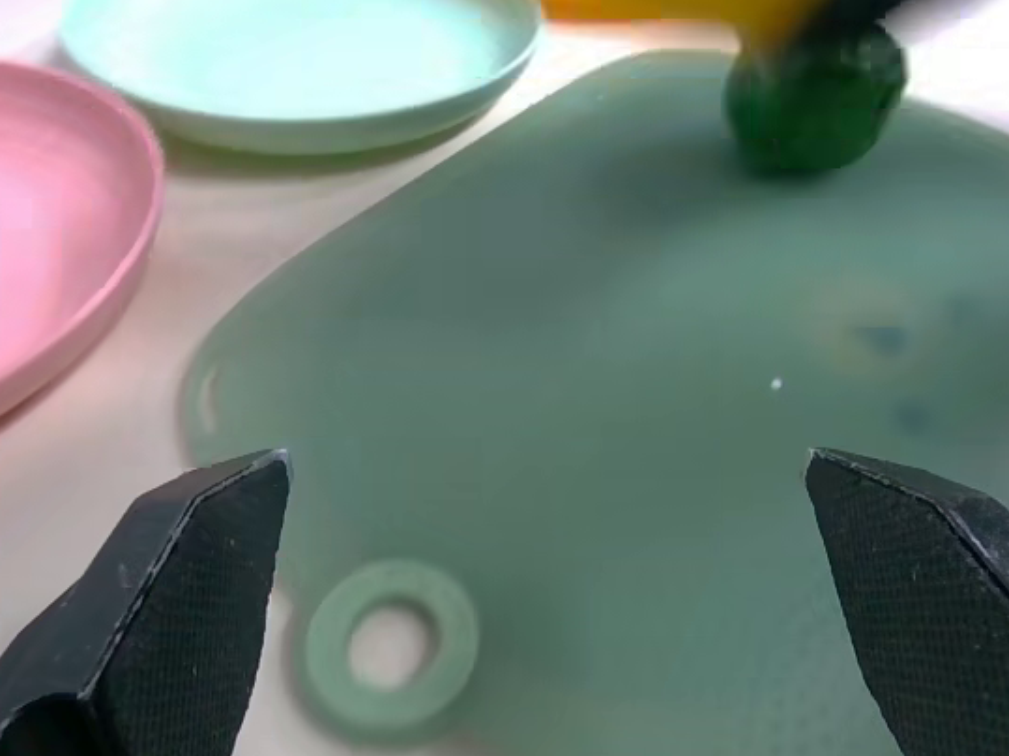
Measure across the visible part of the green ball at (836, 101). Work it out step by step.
Real size ≈ 5.5 cm
Opposite edges: (731, 123), (903, 88)
Size in the image = sqrt((903 - 731)^2 + (123 - 88)^2) = 176 px
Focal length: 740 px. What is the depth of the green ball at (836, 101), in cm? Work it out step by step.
Depth = focal length * real size / size in the image = 740 * 5.5 / 176 = 23.1 cm
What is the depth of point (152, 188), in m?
0.23
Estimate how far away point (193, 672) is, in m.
0.07
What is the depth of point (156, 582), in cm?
6.6
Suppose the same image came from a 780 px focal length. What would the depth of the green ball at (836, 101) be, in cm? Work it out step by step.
Depth = focal length * real size / size in the image = 780 * 5.5 / 176 = 24.4 cm
